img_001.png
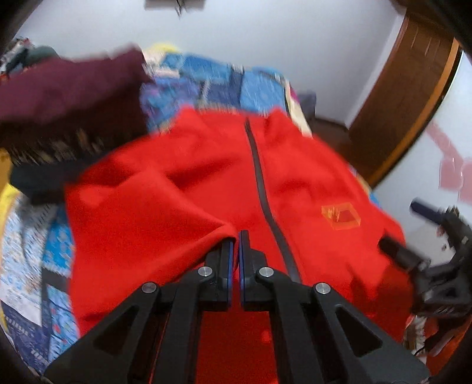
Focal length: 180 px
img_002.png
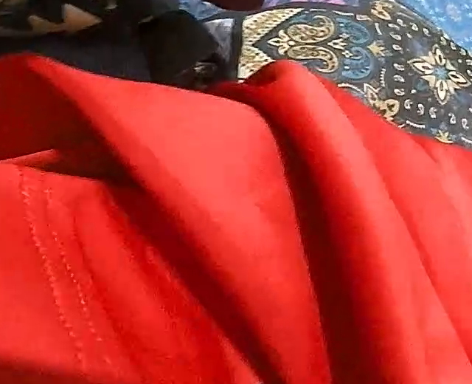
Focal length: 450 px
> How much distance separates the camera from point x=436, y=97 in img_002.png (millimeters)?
It's about 225mm away.
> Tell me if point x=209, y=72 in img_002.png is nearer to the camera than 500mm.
Yes.
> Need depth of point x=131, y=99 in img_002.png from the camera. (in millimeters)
The depth is 100mm.
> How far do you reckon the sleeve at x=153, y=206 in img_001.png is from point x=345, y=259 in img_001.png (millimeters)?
Estimated: 204mm.
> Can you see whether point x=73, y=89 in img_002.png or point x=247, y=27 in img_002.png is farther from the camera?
Point x=247, y=27 in img_002.png, I'd say.
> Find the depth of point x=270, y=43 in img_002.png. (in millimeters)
The depth is 231mm.
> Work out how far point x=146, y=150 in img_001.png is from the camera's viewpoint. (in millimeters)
Somewhere near 193mm.
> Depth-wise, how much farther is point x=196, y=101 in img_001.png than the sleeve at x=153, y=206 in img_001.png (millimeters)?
Just about 194mm.
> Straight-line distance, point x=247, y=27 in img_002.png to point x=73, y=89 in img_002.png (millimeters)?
approx 163mm
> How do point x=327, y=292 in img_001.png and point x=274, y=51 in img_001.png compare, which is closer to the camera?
Pretty sure it's point x=327, y=292 in img_001.png.
